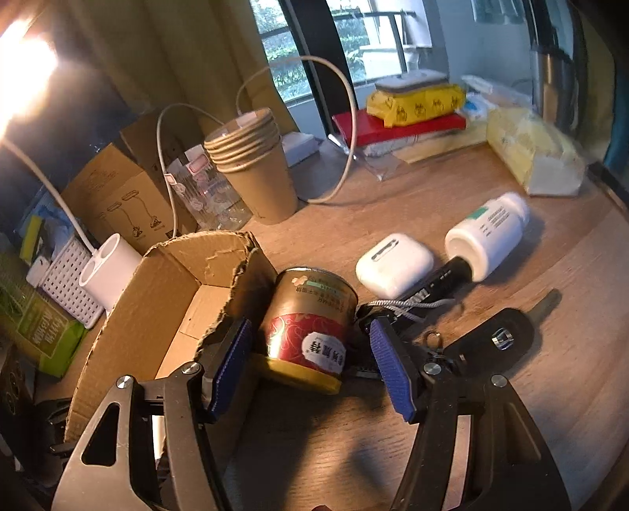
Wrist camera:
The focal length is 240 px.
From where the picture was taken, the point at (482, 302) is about 13.7 cm away.
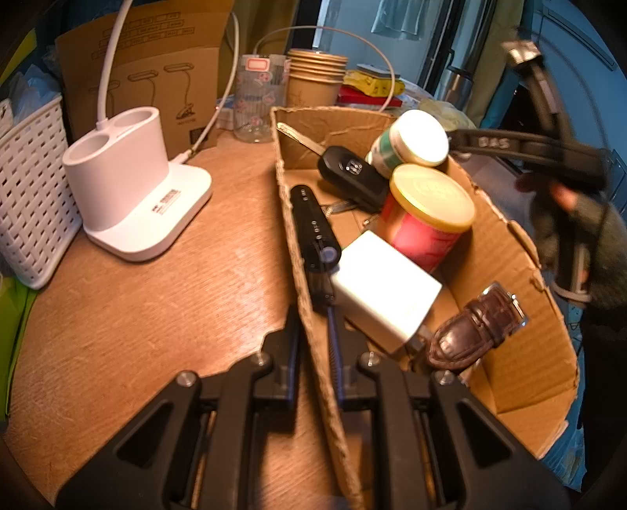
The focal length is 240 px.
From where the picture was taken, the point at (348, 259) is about 12.6 cm away.
